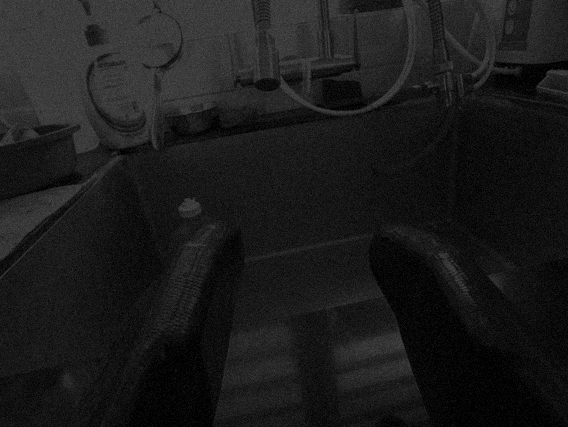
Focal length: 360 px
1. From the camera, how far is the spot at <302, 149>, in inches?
21.4 inches
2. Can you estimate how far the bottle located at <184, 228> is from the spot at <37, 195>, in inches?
6.4 inches
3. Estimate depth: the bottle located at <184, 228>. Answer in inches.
18.2 inches
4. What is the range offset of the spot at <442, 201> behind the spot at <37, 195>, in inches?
10.2 inches
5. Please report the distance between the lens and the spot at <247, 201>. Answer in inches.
22.2 inches
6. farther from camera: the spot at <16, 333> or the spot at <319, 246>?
the spot at <319, 246>
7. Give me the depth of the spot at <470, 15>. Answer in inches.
21.2 inches
